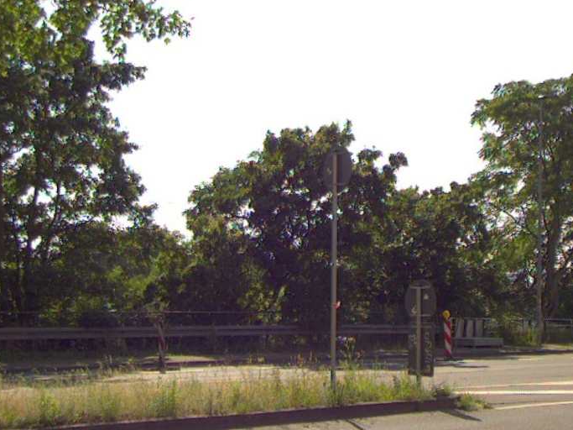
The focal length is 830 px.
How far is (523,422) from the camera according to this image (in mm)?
9102

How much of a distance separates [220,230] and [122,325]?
4.62 m

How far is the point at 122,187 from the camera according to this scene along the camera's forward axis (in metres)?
24.8

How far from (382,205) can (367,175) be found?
1.38 m

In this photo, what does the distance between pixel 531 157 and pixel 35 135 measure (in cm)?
2778

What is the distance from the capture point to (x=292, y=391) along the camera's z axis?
9971 millimetres

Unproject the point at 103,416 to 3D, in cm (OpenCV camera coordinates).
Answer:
(-185, 195, 819)

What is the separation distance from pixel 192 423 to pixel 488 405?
165 inches

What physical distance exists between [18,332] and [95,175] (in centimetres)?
509

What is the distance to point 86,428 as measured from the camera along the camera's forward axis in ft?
26.2

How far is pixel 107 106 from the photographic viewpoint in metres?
25.5

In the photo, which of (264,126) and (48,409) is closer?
(48,409)

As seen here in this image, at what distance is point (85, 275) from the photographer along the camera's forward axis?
24.7 m

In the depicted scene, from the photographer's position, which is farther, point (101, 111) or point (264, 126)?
point (264, 126)

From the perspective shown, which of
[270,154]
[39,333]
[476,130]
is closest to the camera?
[39,333]

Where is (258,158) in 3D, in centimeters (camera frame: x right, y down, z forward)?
(-95, -181, 2820)

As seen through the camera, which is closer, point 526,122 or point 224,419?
point 224,419

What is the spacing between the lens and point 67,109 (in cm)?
2267

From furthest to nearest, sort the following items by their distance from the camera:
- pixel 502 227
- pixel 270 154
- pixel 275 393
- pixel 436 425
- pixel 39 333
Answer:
pixel 502 227, pixel 270 154, pixel 39 333, pixel 275 393, pixel 436 425

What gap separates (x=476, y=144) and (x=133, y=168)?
22126 millimetres

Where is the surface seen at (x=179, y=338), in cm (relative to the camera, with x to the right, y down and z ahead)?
(-321, 355, 2449)

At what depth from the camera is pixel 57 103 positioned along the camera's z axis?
2229cm

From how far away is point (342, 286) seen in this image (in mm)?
29488
